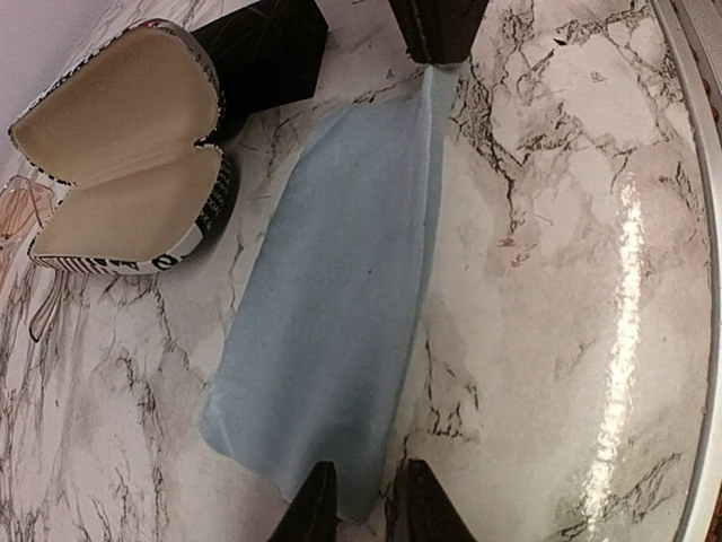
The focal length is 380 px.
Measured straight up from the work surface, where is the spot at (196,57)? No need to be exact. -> 50 mm.
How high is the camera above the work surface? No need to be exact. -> 106 mm.
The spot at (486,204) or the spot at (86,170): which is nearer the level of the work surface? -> The spot at (486,204).
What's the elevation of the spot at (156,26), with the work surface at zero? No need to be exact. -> 68 mm.
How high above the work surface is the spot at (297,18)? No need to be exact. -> 24 mm.
